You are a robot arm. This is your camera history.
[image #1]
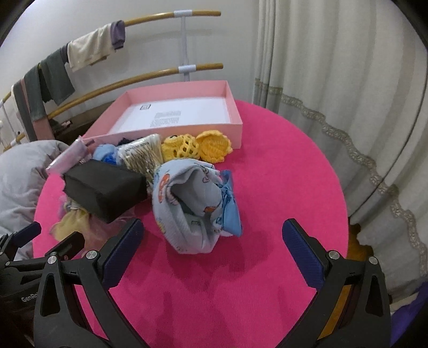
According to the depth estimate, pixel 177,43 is 112.5 centimetres from the camera.
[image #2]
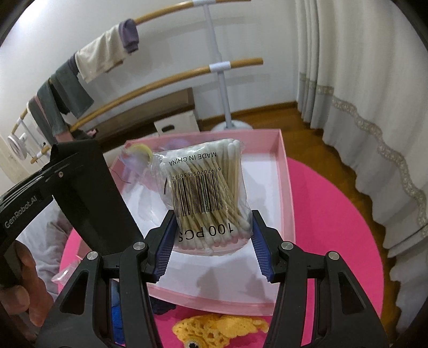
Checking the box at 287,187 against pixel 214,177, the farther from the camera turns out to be the box at 287,187.
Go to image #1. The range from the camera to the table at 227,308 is 12.0 centimetres.
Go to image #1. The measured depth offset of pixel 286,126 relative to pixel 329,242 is 16.8 centimetres.
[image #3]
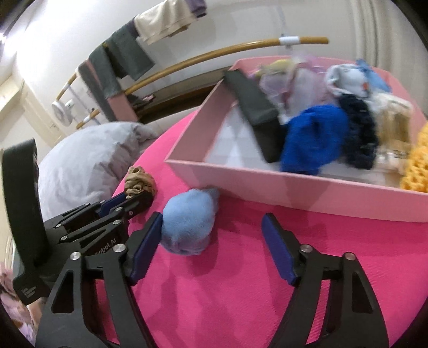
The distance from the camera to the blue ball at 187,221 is 10.7 centimetres.
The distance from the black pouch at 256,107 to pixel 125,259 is 13.8 centimetres.
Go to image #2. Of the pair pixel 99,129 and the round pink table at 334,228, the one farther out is pixel 99,129.
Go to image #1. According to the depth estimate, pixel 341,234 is 16.0 centimetres from the camera.
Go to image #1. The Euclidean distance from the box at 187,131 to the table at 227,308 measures 23.3 centimetres.
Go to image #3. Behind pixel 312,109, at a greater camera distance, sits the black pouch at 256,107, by 3.0 centimetres.
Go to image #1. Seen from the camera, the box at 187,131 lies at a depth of 24.1 centimetres.
